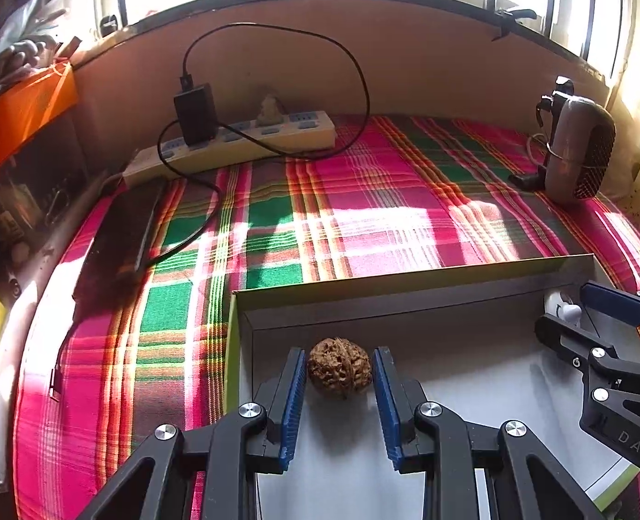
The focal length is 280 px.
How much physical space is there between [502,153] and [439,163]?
5.51 inches

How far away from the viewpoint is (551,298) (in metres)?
0.130

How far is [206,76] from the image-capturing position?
0.321 metres

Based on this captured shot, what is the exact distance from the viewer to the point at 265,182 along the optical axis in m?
0.260

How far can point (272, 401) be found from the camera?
0.082m

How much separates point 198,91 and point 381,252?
259mm

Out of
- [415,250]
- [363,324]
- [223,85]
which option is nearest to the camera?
[363,324]

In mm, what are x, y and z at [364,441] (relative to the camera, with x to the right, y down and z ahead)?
(19, 82, 108)

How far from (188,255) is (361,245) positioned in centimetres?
12.8

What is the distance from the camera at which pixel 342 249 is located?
0.192 metres

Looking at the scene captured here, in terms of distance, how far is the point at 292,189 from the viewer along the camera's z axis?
0.812 feet

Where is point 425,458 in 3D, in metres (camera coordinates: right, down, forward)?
(0.028, 0.053, 0.059)

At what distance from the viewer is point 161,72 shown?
0.298 meters

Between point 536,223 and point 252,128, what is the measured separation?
0.322 metres

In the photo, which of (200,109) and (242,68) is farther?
(242,68)

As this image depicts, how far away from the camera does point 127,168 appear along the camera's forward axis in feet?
0.917

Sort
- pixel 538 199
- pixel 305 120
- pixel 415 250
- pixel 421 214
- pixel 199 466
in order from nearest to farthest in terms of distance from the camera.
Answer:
pixel 199 466
pixel 415 250
pixel 421 214
pixel 538 199
pixel 305 120

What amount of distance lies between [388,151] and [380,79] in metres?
0.162

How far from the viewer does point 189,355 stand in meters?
0.144

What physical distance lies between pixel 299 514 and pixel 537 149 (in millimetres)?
547

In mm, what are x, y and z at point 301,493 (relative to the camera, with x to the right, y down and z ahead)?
(-10, 100, 93)

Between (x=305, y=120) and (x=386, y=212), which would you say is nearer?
(x=386, y=212)

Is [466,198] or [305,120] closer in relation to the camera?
[466,198]
